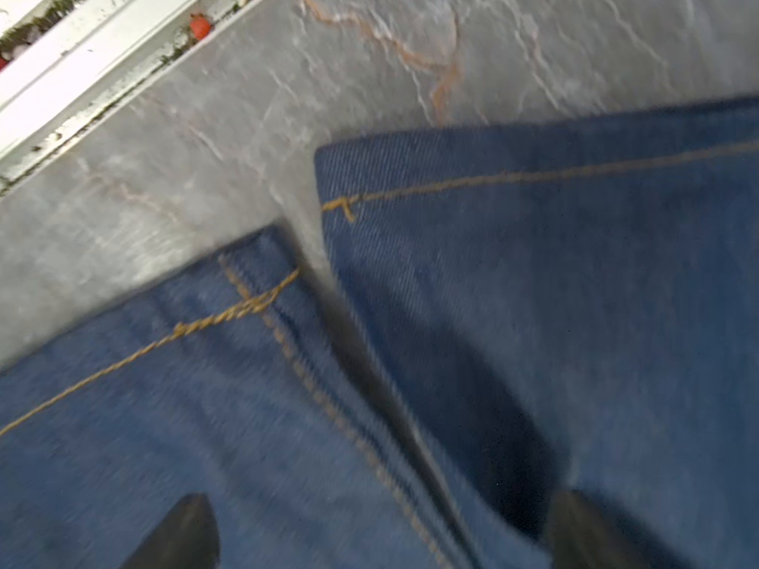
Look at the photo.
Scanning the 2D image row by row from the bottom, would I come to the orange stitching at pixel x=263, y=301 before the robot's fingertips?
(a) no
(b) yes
a
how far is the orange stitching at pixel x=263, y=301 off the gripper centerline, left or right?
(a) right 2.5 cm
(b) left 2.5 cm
b
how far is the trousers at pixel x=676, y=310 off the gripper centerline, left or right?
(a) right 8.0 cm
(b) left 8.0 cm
a
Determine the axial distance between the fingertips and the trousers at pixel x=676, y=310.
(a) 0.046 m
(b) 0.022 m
a
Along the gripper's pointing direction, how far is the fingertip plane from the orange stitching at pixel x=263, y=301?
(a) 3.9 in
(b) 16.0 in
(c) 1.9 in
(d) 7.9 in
c
